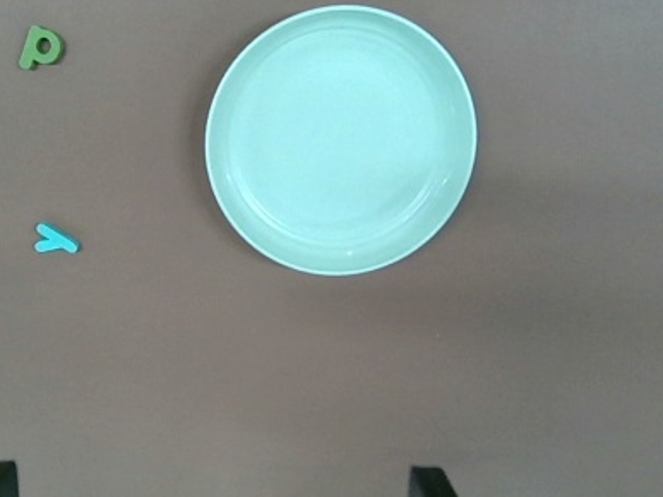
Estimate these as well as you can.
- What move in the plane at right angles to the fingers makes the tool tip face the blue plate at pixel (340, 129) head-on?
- 0.072 m right, 0.103 m up
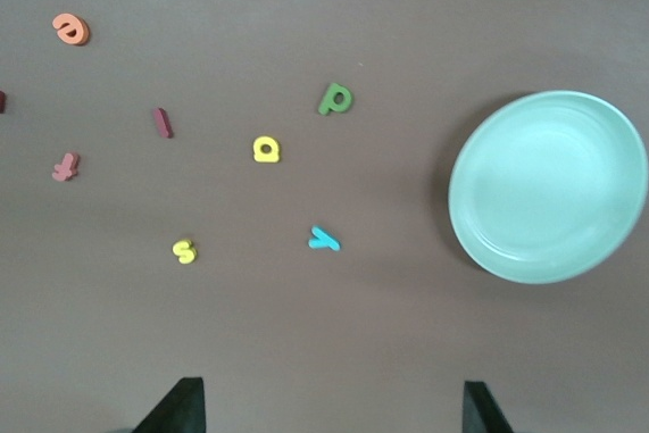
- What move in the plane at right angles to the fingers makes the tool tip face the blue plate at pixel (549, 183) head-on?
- 0.204 m right, 0.074 m up
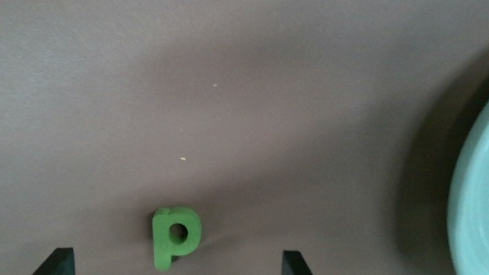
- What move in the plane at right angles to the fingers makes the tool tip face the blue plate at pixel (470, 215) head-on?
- 0.142 m right, 0.017 m up
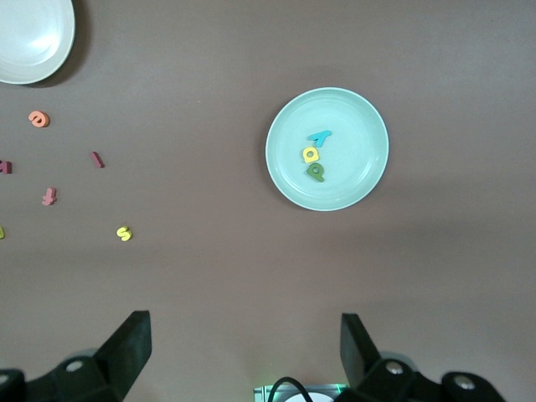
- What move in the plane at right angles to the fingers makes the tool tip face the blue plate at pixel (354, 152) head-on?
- 0.156 m right, 0.098 m up
